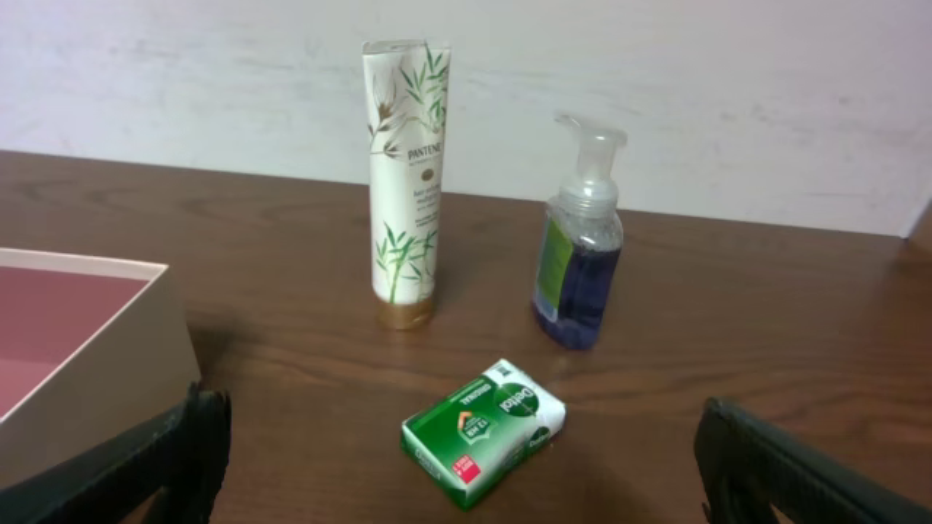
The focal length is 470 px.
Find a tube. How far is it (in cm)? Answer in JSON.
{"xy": [405, 64], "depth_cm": 29.2}
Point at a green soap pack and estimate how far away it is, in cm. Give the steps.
Location: (492, 422)
Endpoints: (427, 472), (534, 383)
Span in pixels = √((534 - 427)² + (472 - 383)²) = 139 px
True span ≈ 8.5 cm
Depth = focal length × true span / span in pixels = 470 × 8.5 / 139 = 28.7 cm
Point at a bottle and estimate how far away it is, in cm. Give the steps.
Location: (580, 248)
Endpoints: (545, 228), (621, 238)
Span in pixels = √((621 - 545)² + (238 - 228)²) = 77 px
True span ≈ 5.9 cm
Depth = focal length × true span / span in pixels = 470 × 5.9 / 77 = 36.0 cm
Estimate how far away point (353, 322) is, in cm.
38.2
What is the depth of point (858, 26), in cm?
49.4
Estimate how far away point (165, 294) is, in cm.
26.7
